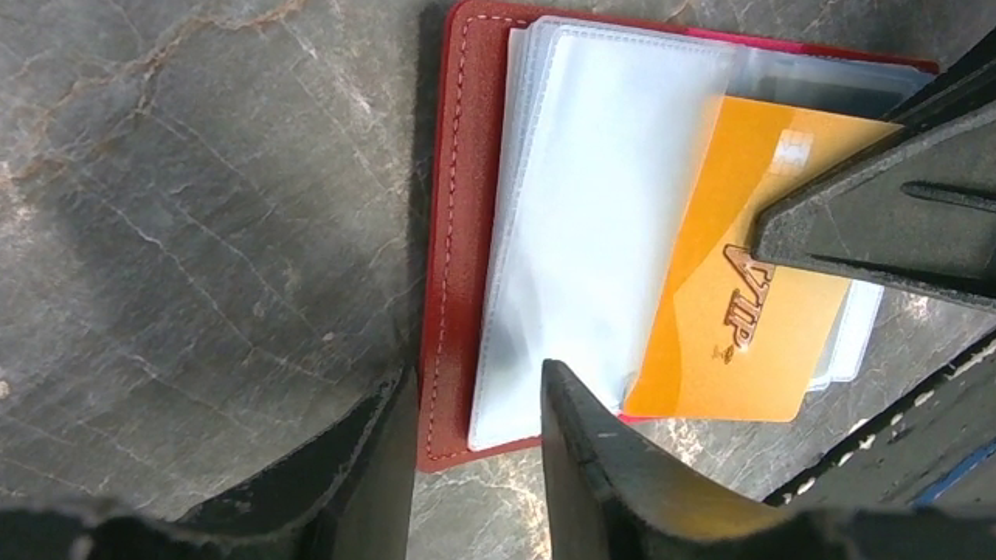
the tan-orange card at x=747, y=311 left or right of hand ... Right
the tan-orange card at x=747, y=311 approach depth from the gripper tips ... 0.027m
